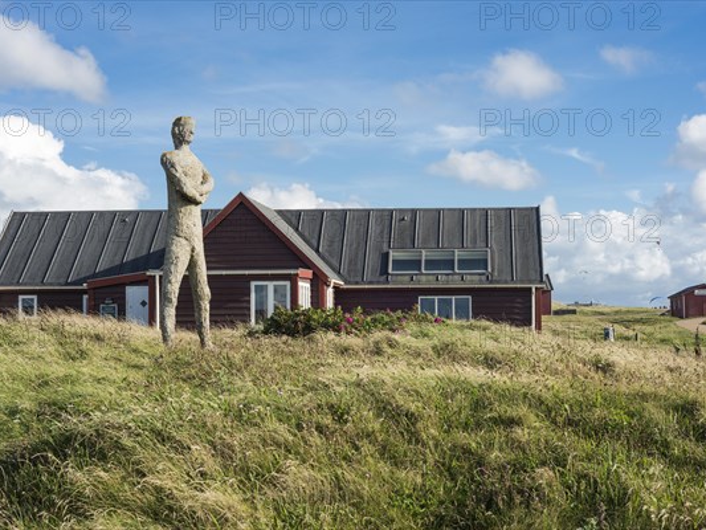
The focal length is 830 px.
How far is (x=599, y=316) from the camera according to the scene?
61409mm

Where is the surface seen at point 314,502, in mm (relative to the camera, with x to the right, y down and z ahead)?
(-338, 2093, 7337)

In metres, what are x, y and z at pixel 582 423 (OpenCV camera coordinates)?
(2.50, 1.73, 9.13)

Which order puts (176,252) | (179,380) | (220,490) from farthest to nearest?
(176,252) > (179,380) > (220,490)

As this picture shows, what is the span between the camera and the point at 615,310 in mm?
75437

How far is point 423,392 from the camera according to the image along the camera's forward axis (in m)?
9.68

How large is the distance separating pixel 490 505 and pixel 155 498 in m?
2.96

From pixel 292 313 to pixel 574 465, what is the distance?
12.8 metres

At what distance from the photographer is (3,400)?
10.3 metres

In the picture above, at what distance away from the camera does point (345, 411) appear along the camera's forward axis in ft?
29.7

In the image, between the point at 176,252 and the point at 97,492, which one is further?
the point at 176,252

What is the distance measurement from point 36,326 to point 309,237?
1771 centimetres

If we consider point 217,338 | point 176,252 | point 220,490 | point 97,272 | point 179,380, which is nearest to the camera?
point 220,490

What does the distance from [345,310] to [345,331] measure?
37.1 ft

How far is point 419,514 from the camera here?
286 inches

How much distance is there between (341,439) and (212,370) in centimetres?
391

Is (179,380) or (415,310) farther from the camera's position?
(415,310)

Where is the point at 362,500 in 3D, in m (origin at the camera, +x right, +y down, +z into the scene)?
(0.08, 2.08, 7.39)

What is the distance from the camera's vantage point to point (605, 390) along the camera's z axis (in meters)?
10.3

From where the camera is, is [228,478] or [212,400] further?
[212,400]

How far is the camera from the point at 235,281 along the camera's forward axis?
91.3 ft

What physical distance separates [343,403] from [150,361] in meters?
4.89

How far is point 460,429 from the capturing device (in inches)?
344
